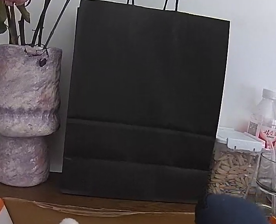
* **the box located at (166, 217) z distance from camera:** 0.30 m.
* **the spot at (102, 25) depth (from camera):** 0.46 m.
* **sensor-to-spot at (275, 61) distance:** 0.62 m.
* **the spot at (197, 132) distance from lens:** 0.49 m.
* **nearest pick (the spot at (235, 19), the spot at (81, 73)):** The spot at (81, 73).
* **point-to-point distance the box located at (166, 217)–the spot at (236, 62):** 0.42 m.
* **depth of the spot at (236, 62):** 0.61 m.
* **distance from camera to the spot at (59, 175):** 0.54 m.
